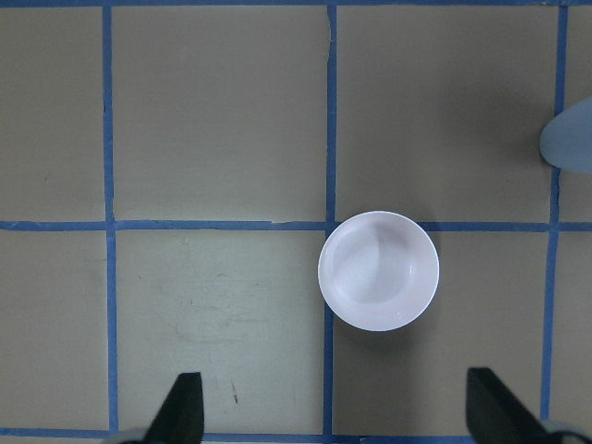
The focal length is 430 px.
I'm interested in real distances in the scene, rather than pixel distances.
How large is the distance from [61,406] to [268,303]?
263mm

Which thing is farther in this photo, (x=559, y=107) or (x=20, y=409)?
(x=20, y=409)

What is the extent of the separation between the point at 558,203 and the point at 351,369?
0.29m

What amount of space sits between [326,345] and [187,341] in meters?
0.15

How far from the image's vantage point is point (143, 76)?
466mm

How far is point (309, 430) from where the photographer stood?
0.48 metres

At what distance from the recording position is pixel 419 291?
1.445 ft

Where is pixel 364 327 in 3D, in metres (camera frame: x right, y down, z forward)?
(0.068, 0.105, 0.429)

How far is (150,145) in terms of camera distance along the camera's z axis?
0.47 m

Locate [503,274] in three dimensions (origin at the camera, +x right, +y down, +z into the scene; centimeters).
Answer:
(22.6, 5.7, 46.8)

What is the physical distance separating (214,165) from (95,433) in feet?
1.09

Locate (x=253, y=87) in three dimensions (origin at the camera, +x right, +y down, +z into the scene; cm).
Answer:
(-4.6, -14.4, 46.4)

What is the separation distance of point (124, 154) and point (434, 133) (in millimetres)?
335

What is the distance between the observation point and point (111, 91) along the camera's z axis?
18.43 inches

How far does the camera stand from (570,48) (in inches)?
17.87

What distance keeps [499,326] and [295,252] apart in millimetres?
237

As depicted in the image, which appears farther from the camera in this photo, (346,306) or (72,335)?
(72,335)

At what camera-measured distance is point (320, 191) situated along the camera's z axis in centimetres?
46.9

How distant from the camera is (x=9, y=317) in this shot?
48.3 cm

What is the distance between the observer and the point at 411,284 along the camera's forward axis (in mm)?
456

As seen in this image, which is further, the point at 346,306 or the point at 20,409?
the point at 20,409
